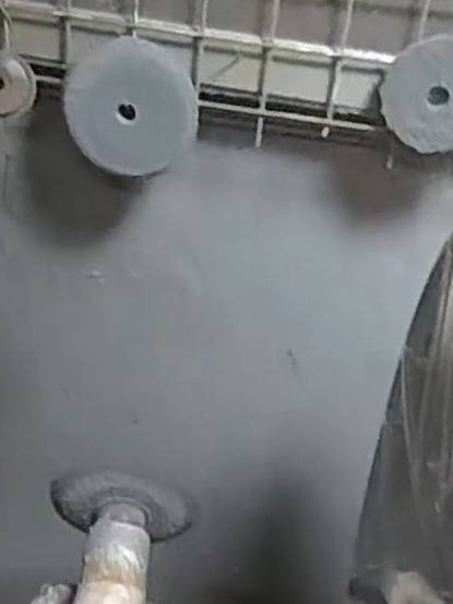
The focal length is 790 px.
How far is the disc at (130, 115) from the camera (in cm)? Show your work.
Edges: (129, 36), (129, 176)
Physical span ≈ 11.3 cm
Span in the image = 176 - 36 = 140 px
Distance = focal length * physical span / span in the image = 790 * 11.3 / 140 = 63.8 cm
